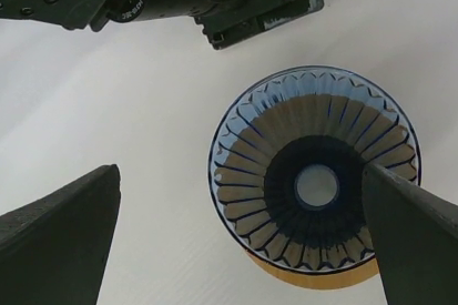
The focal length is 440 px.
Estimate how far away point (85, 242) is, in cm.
11.8
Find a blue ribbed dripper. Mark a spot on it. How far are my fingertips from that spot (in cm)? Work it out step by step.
Where the fingertips would meet: pixel (238, 175), depth ≈ 14.9 cm
Blue ribbed dripper: pixel (315, 140), depth ≈ 26.8 cm
Forward = object depth − fingertip depth = 26.8 − 14.9 = 11.9 cm
Right of the fingertips ≈ 4.6 cm
Down from the fingertips ≈ -0.8 cm
Total distance = √(forward² + right² + down²) = √(11.9² + 4.6² + (-0.8)²) = 12.8 cm
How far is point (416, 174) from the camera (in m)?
0.18
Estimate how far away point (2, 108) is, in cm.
46.3
